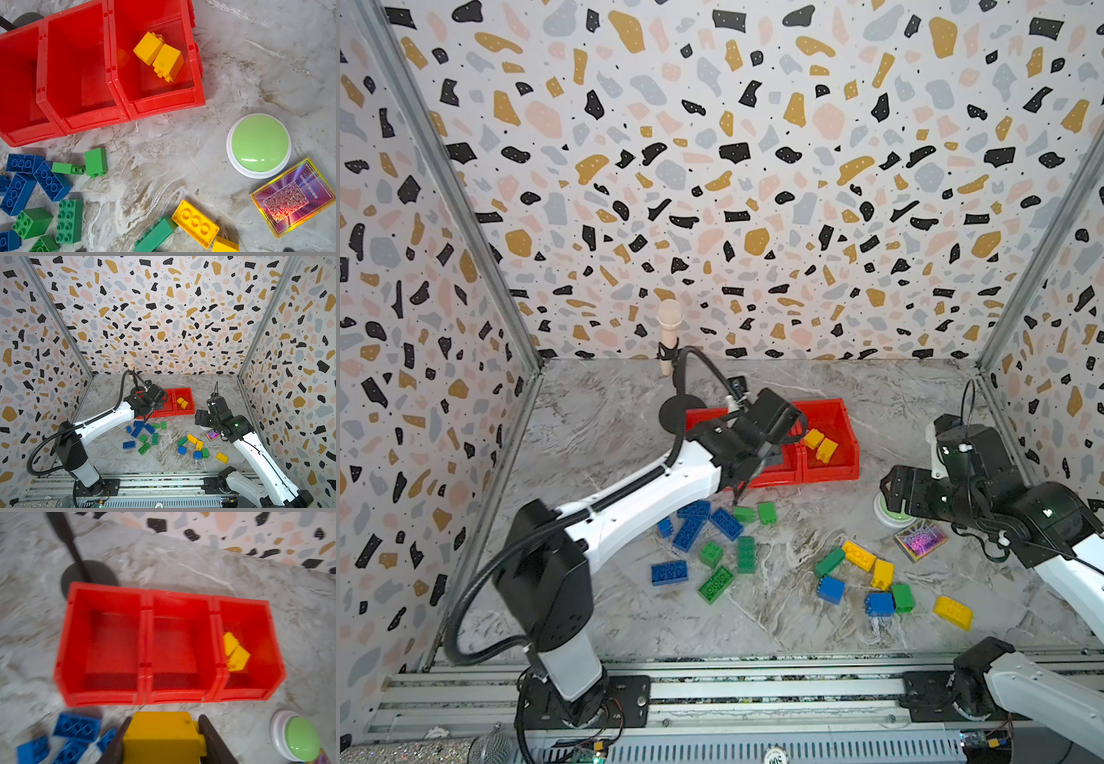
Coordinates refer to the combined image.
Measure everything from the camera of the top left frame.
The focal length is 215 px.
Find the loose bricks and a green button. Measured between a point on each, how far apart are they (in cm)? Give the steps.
Loose bricks: pixel (68, 220), depth ≈ 34.7 cm
Green button: pixel (258, 143), depth ≈ 27.9 cm
Offset in the image plane ≈ 30.8 cm
Depth offset = 34.7 - 27.9 = 6.8 cm
Distance = √(offset in the image plane² + depth offset²) = √(30.8² + 6.8²) = 31.5 cm
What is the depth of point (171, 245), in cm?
31.8
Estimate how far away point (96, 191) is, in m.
0.364
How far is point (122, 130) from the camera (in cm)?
37.1
